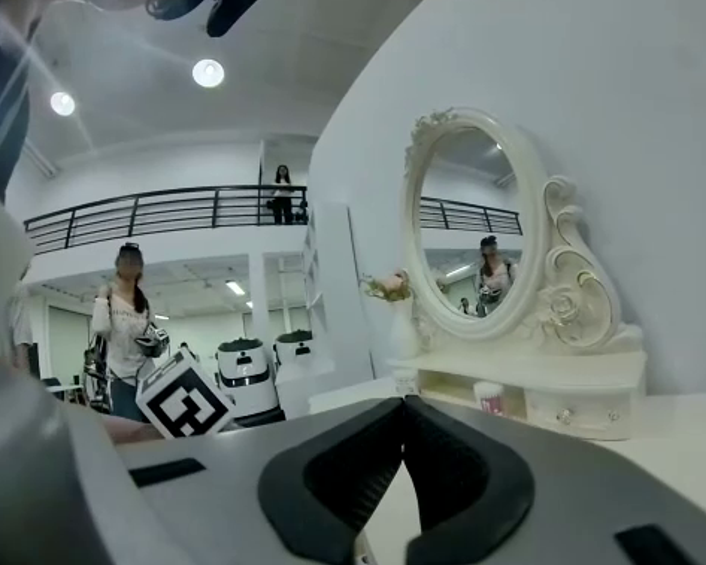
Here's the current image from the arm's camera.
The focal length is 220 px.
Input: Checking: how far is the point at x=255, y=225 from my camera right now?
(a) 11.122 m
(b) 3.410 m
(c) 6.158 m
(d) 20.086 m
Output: (b) 3.410 m
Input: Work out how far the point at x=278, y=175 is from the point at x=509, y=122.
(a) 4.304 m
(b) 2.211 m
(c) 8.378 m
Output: (a) 4.304 m
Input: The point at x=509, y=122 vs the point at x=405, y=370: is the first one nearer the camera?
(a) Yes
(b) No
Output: (a) Yes
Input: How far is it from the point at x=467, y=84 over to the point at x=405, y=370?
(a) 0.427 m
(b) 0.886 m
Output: (b) 0.886 m
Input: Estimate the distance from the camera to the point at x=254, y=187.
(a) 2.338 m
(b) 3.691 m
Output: (b) 3.691 m
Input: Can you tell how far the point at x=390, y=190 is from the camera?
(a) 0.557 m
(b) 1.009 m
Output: (b) 1.009 m
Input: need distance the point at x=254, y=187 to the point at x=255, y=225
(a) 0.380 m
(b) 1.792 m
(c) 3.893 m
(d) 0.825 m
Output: (d) 0.825 m
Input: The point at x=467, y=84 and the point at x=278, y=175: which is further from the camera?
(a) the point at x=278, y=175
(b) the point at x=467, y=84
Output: (a) the point at x=278, y=175
